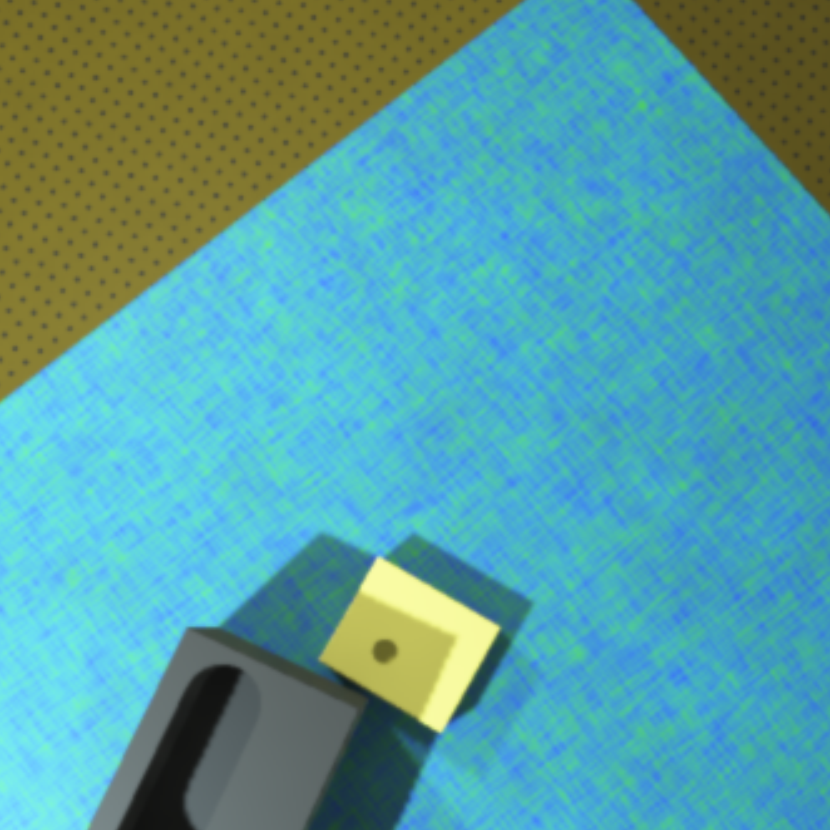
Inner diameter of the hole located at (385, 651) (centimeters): 1.2
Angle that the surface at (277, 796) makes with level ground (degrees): 0
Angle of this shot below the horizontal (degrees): 80
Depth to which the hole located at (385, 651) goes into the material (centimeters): 0.8
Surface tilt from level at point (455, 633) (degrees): 0
